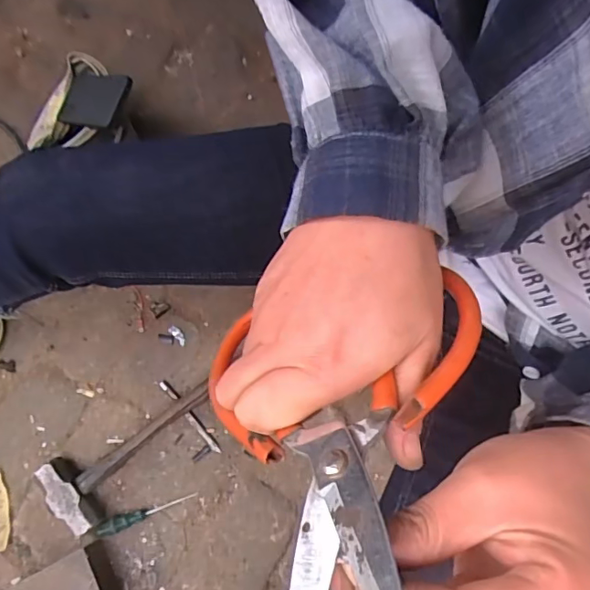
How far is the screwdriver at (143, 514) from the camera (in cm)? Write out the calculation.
Opposite edges: (99, 537), (195, 493)
Real size across the view: about 14.1 cm
Size in pixels = sqrt((195 - 99)^2 + (537 - 493)^2) = 106 px
Focal length: about 510 px
Depth = focal length * real size / size in pixels = 510 * 14.1 / 106 = 67.8 cm
